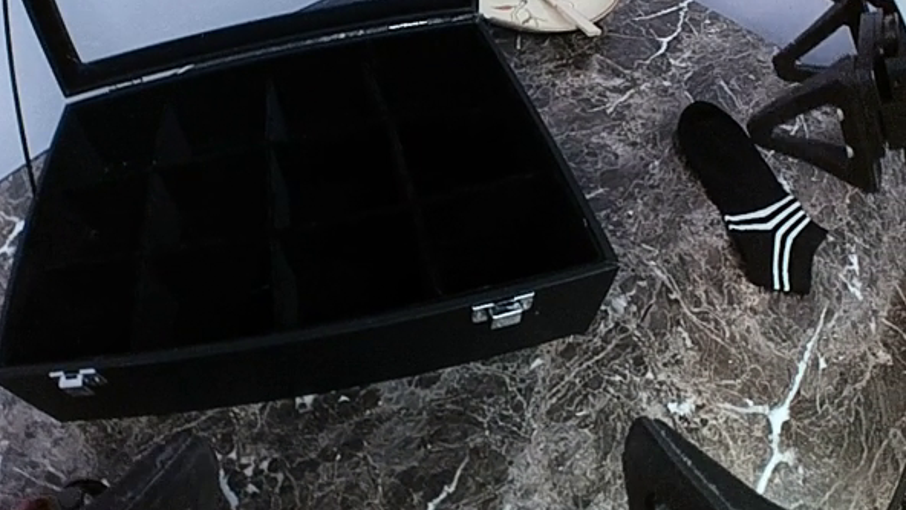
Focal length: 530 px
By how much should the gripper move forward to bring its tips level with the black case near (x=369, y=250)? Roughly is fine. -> Approx. 0.21 m
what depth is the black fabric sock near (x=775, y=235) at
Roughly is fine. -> Approx. 0.33 m
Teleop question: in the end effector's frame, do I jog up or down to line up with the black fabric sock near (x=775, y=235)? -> Down
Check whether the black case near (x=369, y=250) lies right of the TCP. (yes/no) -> No
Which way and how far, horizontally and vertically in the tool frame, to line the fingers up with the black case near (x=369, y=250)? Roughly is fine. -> 0.03 m left / 0.08 m down
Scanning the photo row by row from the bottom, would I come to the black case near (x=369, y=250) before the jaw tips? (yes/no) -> No
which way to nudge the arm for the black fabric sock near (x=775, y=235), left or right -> Right
